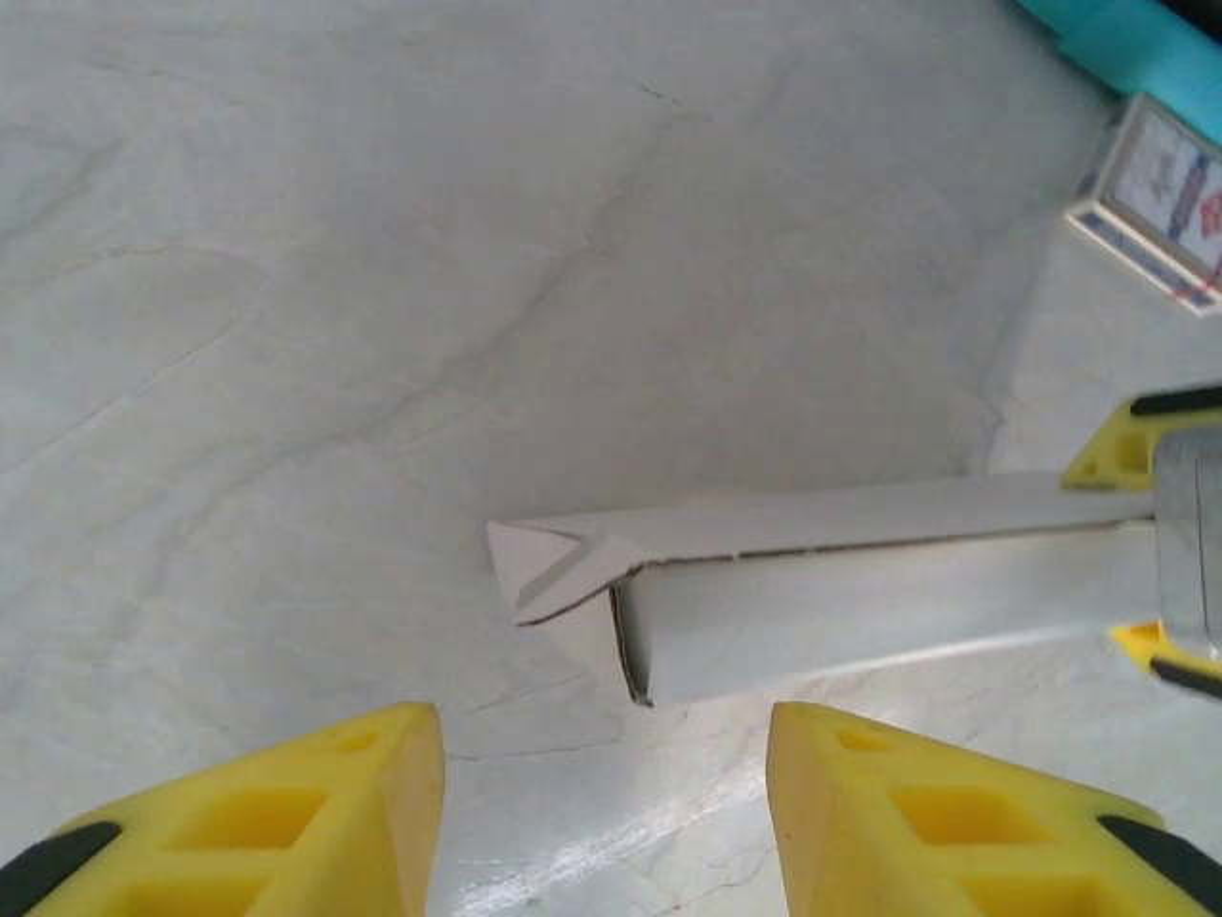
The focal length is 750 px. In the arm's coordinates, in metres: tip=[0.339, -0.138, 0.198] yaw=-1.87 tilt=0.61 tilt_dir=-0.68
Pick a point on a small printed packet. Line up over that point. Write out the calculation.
Small printed packet: pixel (1158, 190)
Spot straight below the gripper: (476, 613)
Offset right in the picture: about 0.289 m
Offset up in the picture: about 0.175 m
Picture right, in the arm's axes = (cos(yaw), sin(yaw)) = (cos(-1.87), sin(-1.87)) = (-0.295, -0.956)
Picture up, in the arm's axes = (-sin(yaw), cos(yaw)) = (0.956, -0.295)
Move = offset right * picture right + offset up * picture up = 0.289 * (-0.295, -0.956) + 0.175 * (0.956, -0.295) = (0.082, -0.328) m
Target = tip + move = (0.339, -0.138) + (0.082, -0.328) = (0.421, -0.466) m
Length of the move = sqrt(0.082^2 + (-0.328)^2) = 0.338 m
Lined up already (within 0.02 m)? 0.338 >= 0.02, so no
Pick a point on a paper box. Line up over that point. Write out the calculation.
Paper box: pixel (858, 593)
Spot straight below the gripper: (476, 613)
Offset right in the picture: about 0.055 m
Offset up in the picture: about 0.016 m
Picture right, in the arm's axes = (cos(yaw), sin(yaw)) = (cos(-1.87), sin(-1.87)) = (-0.295, -0.956)
Picture up, in the arm's axes = (-sin(yaw), cos(yaw)) = (0.956, -0.295)
Move = offset right * picture right + offset up * picture up = 0.055 * (-0.295, -0.956) + 0.016 * (0.956, -0.295) = (-0.001, -0.057) m
Target = tip + move = (0.339, -0.138) + (-0.001, -0.057) = (0.338, -0.195) m
Length of the move = sqrt((-0.001)^2 + (-0.057)^2) = 0.057 m
Lined up already (within 0.02 m)? 0.057 >= 0.02, so no
